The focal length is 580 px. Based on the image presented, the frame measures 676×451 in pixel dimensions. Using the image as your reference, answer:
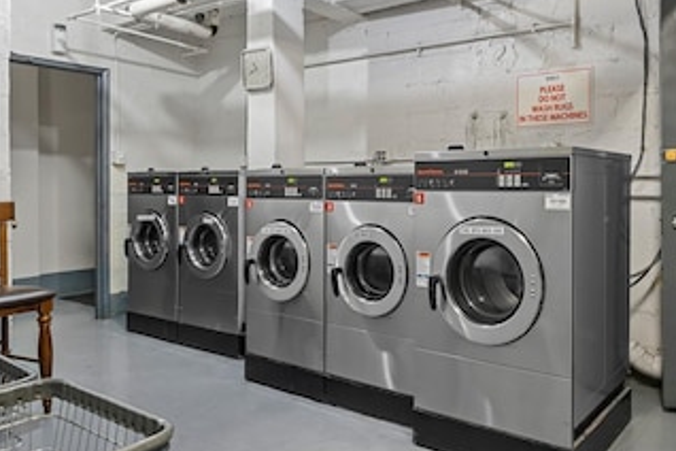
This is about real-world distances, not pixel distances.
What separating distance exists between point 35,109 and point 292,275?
4.00m

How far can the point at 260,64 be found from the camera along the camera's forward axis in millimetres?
4318

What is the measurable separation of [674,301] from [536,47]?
194cm

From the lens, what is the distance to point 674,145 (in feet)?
9.37

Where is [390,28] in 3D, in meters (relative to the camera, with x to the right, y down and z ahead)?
(0.45, -1.64, 4.68)

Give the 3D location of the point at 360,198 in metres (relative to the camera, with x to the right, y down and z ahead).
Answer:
(0.14, -0.15, 3.15)

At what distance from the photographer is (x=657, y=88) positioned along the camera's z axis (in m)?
3.23

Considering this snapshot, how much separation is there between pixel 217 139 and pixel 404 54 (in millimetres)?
2446

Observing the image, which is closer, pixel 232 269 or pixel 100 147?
pixel 232 269

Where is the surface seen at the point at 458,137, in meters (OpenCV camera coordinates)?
(0.93, -0.68, 4.29)

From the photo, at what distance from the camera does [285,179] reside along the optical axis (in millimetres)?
3587

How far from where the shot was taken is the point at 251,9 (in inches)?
173

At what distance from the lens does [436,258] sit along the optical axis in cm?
264

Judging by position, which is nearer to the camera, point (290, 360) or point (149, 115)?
point (290, 360)

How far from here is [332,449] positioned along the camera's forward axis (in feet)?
9.20

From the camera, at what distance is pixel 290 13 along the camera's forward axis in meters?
4.35

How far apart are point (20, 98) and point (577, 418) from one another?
5926 mm

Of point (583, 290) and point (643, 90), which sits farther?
point (643, 90)

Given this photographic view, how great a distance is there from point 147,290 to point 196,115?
2.22m

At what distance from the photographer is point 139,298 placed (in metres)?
5.02

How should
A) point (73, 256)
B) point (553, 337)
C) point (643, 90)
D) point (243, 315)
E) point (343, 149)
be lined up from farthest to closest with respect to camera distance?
point (73, 256) → point (343, 149) → point (243, 315) → point (643, 90) → point (553, 337)

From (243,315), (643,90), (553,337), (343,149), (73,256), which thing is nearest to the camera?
(553,337)

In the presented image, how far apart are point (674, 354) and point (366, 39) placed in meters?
3.35
